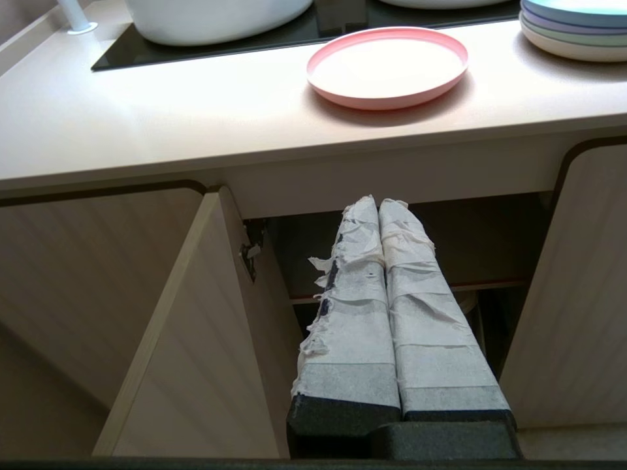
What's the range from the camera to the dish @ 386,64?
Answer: 55.7 centimeters
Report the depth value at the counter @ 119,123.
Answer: 55.4 centimeters
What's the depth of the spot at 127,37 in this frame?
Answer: 79.6 centimeters
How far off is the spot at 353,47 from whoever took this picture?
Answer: 57.5 centimeters
